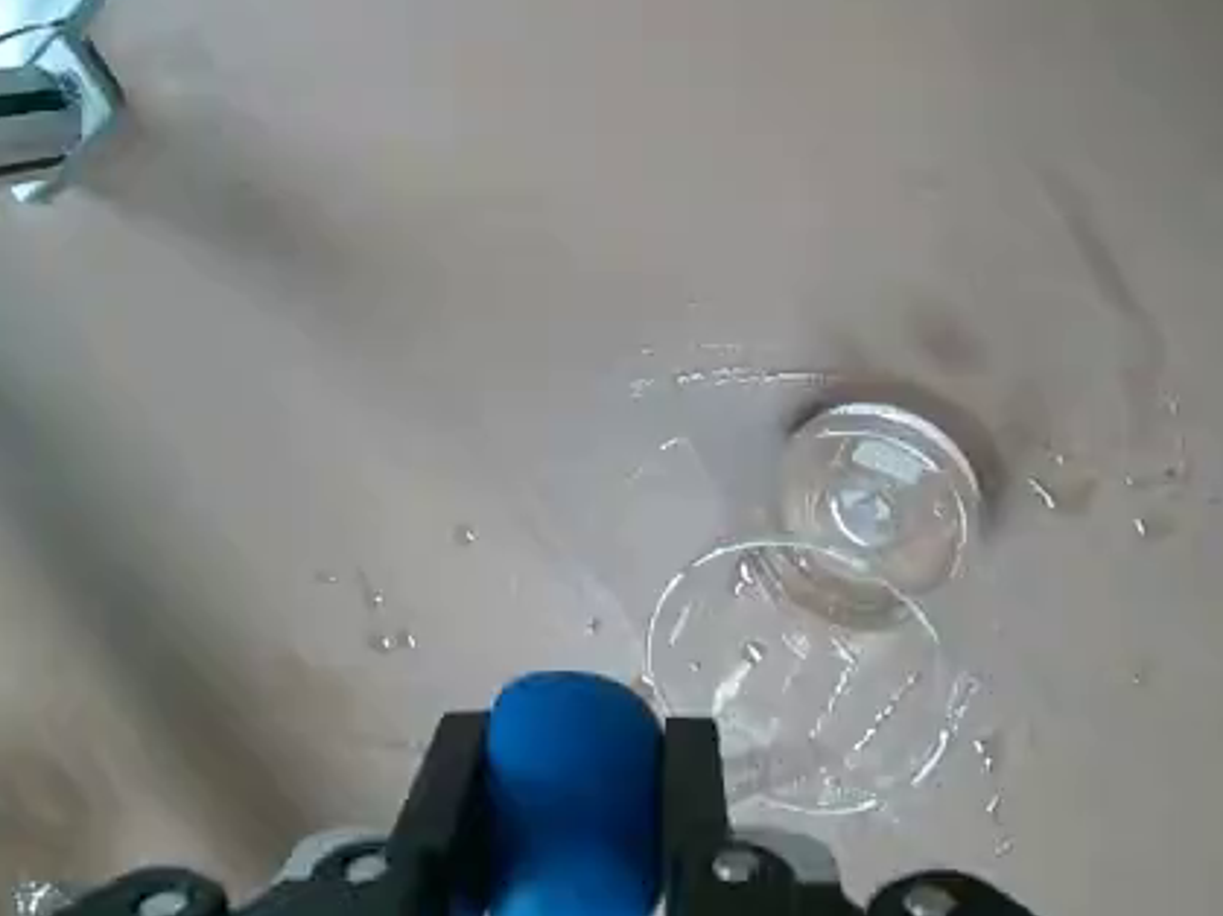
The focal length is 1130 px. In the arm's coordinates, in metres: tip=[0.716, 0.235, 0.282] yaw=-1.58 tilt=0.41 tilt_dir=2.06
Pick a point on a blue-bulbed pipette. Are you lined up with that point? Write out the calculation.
Blue-bulbed pipette: at (576, 850)
Going straight down, the gripper lands at: (903, 300)
Error right in the picture ≈ 0.009 m (as if seen from straight overhead; perspective puts the point's pixel left of the landing spot)
Error up in the picture ≈ 0.007 m (as if seen from straight overhead; perspective puts the point's pixel below the landing spot)
Picture right, in the arm's axes = (cos(yaw), sin(yaw)) = (cos(-1.58), sin(-1.58)) = (-0.009, -1.000)
Picture up, in the arm's axes = (-sin(yaw), cos(yaw)) = (1.000, -0.009)
Move = error right × picture right + error up × picture up = 0.009 × (-0.009, -1.000) + 0.007 × (1.000, -0.009) = (0.007, -0.009) m
Target = tip + move = (0.716, 0.235) + (0.007, -0.009) = (0.723, 0.226) m
Length of the move = √(0.007² + (-0.009)²) = 0.011 m
Lined up (within 0.02 m)? 0.011 < 0.02, so yes
